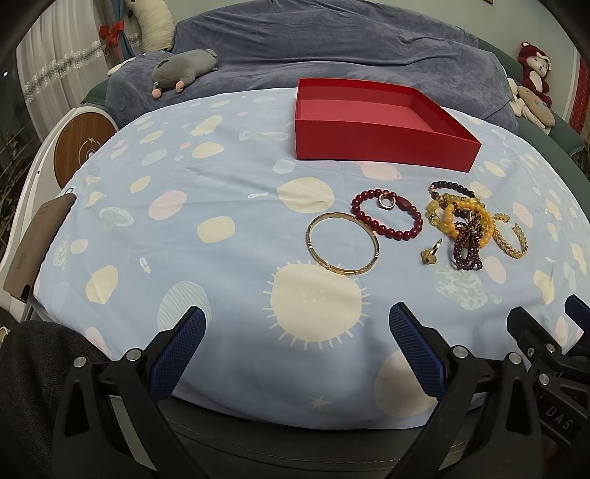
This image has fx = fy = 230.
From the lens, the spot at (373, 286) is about 15.2 centimetres away.
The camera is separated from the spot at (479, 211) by 18.4 centimetres.
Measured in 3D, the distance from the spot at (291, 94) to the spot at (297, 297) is 45.8 centimetres.
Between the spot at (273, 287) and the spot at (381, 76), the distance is 104.4 centimetres.
